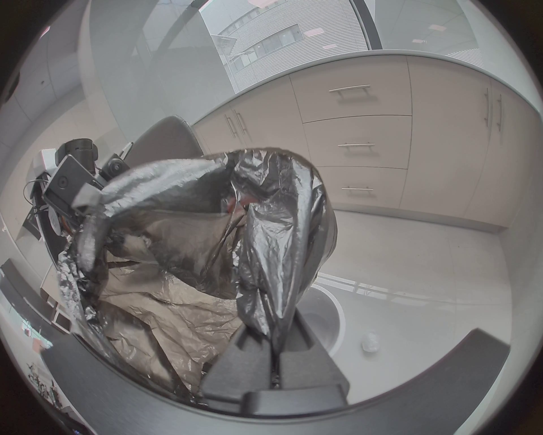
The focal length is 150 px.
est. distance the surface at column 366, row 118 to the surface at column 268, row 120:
44 cm
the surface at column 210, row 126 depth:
83 cm
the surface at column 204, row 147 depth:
100 cm
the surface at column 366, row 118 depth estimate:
43 cm
